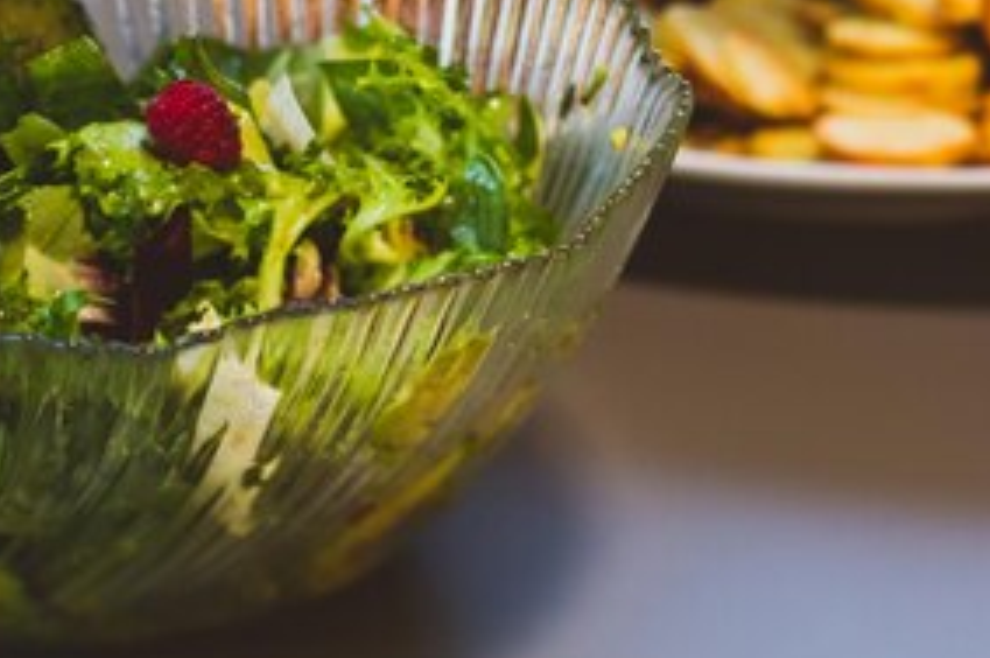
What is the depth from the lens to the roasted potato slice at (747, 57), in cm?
106.1
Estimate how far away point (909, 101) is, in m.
1.056
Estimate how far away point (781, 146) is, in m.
1.038
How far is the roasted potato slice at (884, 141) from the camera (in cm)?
102.8
